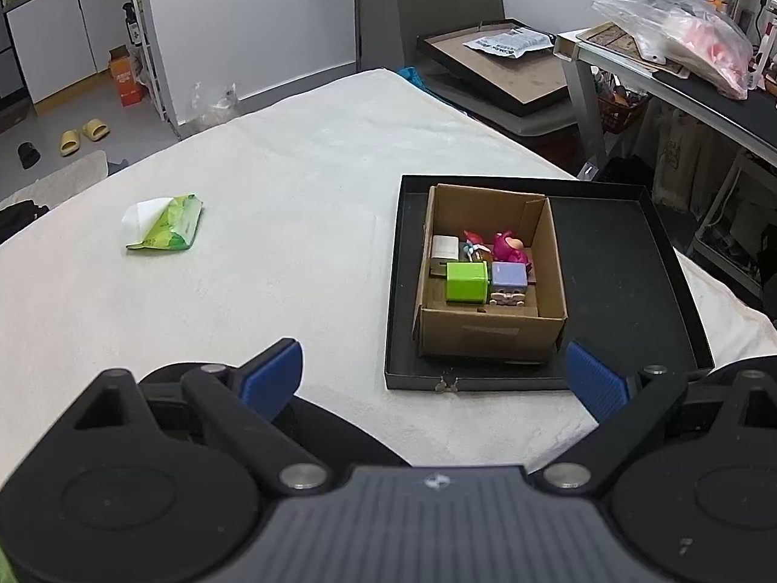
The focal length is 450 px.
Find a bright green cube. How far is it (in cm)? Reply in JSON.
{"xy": [466, 281], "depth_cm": 51.2}
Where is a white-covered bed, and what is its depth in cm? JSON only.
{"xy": [259, 209], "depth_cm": 66.0}
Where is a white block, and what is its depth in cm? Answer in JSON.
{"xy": [444, 249], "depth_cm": 57.2}
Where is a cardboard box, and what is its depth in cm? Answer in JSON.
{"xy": [491, 337], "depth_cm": 44.7}
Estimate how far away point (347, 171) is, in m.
0.737
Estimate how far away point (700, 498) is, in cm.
4.8
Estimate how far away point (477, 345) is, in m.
0.457
